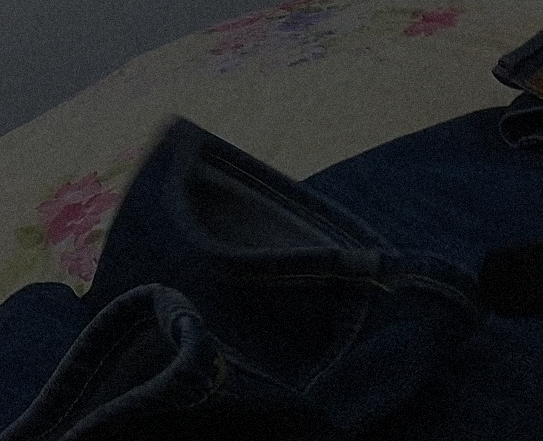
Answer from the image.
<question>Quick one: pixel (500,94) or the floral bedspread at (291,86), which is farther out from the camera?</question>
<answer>the floral bedspread at (291,86)</answer>
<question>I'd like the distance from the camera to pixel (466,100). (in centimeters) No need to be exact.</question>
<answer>approximately 32 cm</answer>
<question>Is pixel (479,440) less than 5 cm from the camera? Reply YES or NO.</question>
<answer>NO</answer>
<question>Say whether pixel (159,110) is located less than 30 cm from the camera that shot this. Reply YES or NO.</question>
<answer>NO</answer>
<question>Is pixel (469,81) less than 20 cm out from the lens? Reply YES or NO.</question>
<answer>NO</answer>
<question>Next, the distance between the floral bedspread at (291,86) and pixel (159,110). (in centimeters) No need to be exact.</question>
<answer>approximately 17 cm</answer>
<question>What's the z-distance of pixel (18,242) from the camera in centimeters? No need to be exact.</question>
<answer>approximately 37 cm</answer>
